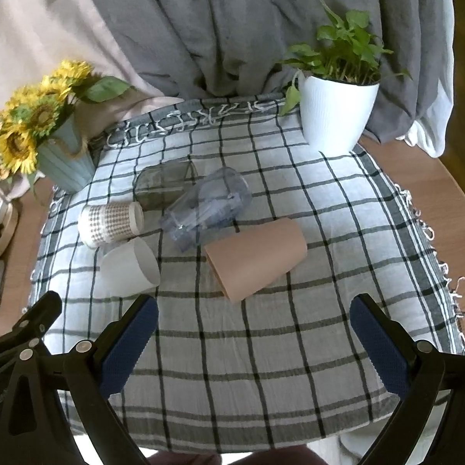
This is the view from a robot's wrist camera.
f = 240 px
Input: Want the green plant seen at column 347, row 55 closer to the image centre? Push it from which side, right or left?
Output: right
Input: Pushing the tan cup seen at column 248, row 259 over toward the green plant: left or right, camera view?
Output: right
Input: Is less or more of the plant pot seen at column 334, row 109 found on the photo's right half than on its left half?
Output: more
